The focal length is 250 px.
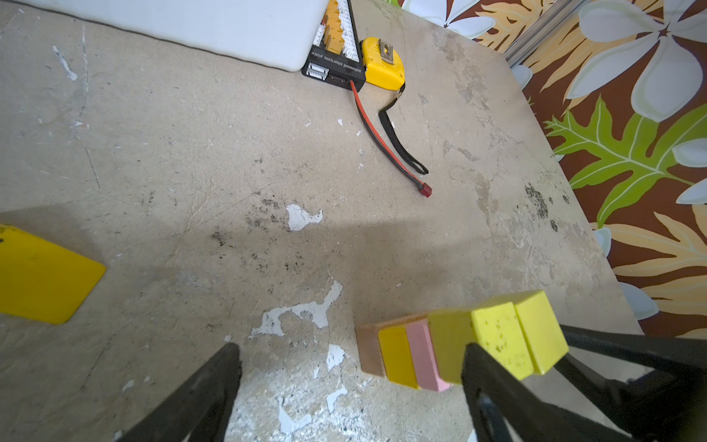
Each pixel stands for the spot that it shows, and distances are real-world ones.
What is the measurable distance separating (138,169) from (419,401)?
0.823 feet

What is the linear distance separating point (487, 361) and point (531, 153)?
0.481 m

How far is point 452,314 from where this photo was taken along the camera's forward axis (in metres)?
0.112

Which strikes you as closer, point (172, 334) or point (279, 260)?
point (172, 334)

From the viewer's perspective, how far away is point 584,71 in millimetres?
507

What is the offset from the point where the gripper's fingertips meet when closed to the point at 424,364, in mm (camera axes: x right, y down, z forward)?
(38, 19, 32)

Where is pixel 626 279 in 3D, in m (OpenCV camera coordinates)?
(0.525, 0.109, 0.472)

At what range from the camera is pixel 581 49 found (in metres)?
0.509

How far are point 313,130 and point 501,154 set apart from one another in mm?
316

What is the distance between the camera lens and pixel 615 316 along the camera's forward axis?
1.252ft

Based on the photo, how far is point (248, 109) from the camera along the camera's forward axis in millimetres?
210

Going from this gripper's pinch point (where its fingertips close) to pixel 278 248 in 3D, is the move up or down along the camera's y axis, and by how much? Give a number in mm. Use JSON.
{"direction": "up", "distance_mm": 30}

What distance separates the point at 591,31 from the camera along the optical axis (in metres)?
0.495

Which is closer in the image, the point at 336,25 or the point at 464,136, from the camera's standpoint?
the point at 336,25

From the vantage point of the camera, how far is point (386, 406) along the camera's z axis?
178mm

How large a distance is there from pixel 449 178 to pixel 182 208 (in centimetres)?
27.5

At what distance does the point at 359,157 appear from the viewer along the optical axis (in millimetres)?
249

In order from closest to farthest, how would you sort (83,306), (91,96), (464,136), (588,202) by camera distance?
(83,306)
(91,96)
(464,136)
(588,202)

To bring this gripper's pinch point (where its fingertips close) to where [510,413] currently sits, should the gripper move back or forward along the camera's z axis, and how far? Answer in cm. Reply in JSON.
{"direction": "back", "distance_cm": 2.6}

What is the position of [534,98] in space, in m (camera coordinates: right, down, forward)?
(0.434, -0.265, 0.588)

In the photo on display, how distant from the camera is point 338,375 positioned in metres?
0.170

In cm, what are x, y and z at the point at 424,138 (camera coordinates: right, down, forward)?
(9.2, -9.3, 31.2)

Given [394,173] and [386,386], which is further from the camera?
[394,173]

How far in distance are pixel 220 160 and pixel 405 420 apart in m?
0.225

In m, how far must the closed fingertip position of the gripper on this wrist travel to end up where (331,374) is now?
0.090

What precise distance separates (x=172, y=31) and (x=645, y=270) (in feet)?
2.471

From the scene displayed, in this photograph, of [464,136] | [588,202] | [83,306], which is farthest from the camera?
[588,202]
